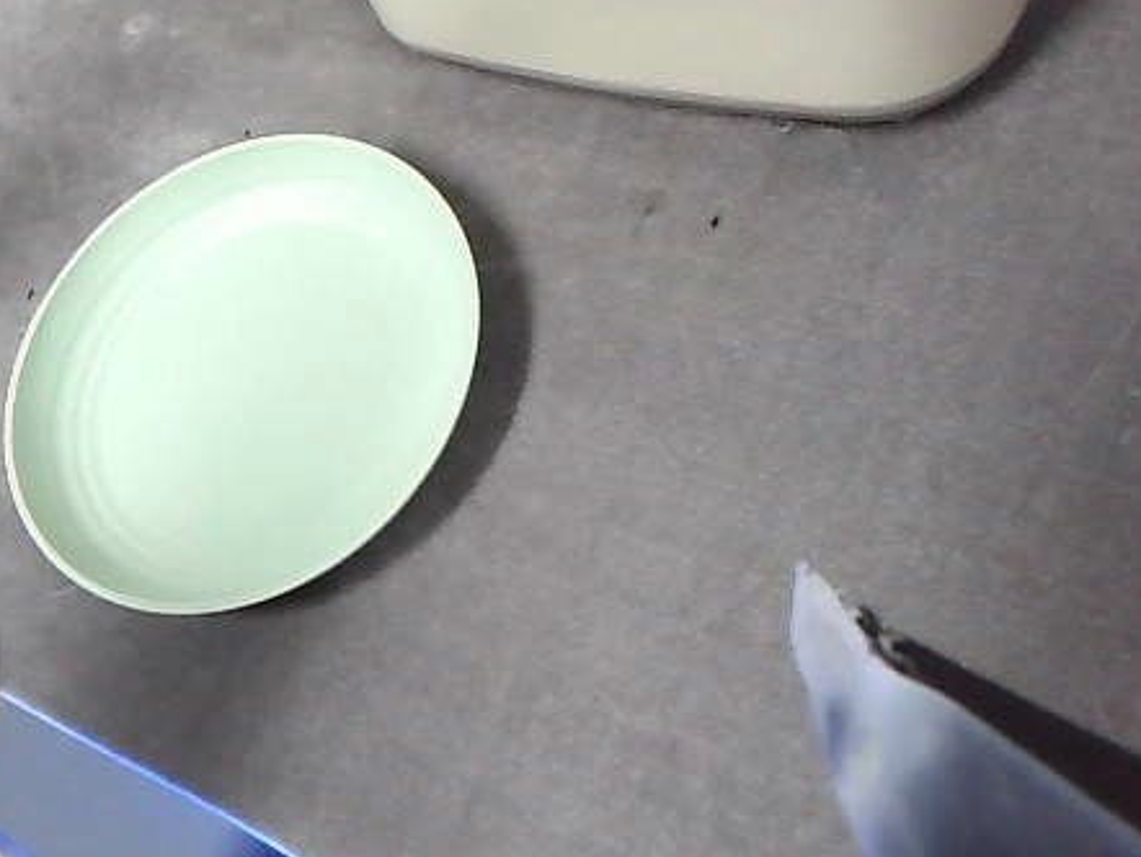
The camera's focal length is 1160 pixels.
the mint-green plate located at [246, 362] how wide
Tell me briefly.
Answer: That'd be about 196 millimeters.
